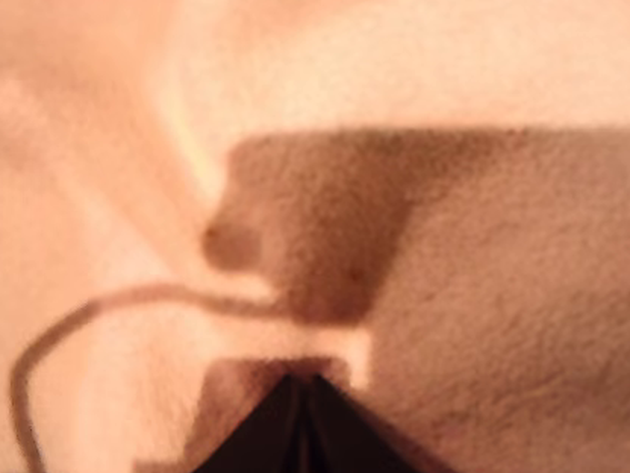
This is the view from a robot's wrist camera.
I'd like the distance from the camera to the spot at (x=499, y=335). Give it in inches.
approximately 4.7 inches
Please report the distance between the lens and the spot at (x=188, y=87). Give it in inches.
approximately 5.7 inches
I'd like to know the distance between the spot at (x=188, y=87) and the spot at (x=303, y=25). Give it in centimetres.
approximately 2.7 centimetres
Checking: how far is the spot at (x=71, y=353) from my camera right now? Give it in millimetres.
approximately 148 millimetres
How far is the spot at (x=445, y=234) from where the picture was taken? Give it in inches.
approximately 4.9 inches
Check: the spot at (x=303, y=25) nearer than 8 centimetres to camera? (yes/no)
no
